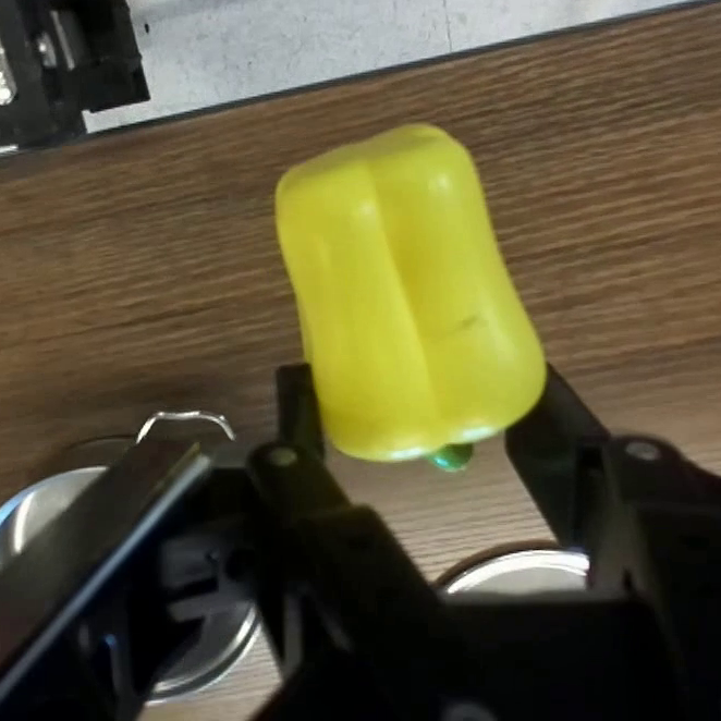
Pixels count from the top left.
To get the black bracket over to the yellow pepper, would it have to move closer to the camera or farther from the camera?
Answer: closer
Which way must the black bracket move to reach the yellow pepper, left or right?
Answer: right
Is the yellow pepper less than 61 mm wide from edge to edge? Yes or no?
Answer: yes
